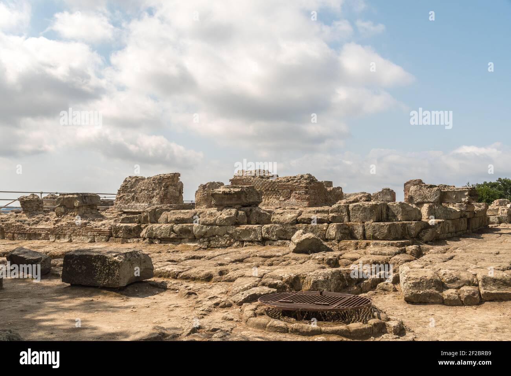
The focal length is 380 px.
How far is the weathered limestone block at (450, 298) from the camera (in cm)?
554.3
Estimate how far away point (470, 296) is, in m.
5.51
